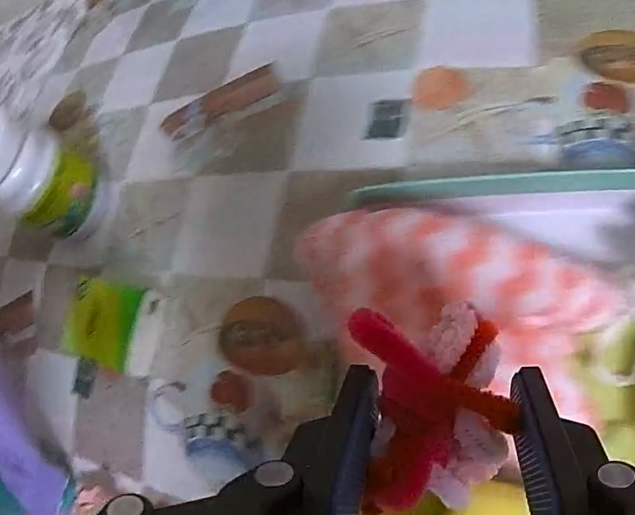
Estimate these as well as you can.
Give me the range from the camera to the spot at (356,67). Round it.
Approximately 28 cm.
Guess how far the spot at (555,51) is from the lens. Round it.
Approximately 24 cm.
Say which is nearer to the lens: the spot at (250,42) or the spot at (255,353).
The spot at (255,353).
How much distance separates the camera from the spot at (497,146)? Round it.
Approximately 23 cm.
distance from the spot at (497,146) to the spot at (356,67)? Round it.
Approximately 10 cm.
How far is the spot at (172,193) from me, looking through this camera? Round it.
Approximately 31 cm.
depth from camera for the spot at (197,283)
Round it.
Approximately 28 cm.
